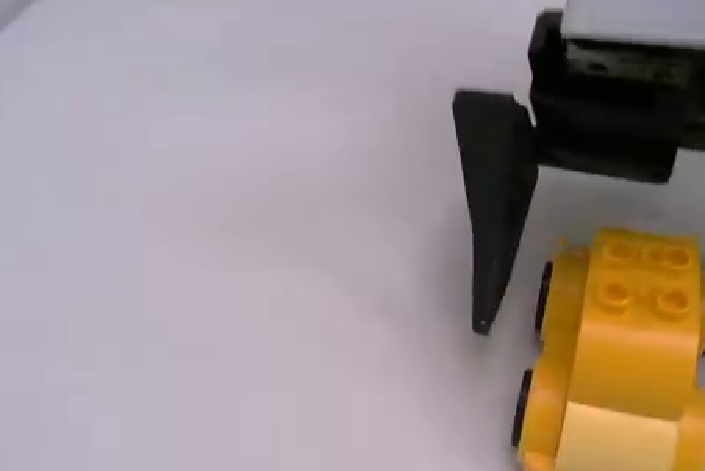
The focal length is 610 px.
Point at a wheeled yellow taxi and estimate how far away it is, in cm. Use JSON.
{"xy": [638, 365], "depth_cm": 16.6}
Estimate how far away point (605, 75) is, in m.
0.186
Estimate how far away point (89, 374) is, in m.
0.238
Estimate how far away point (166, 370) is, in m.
0.237
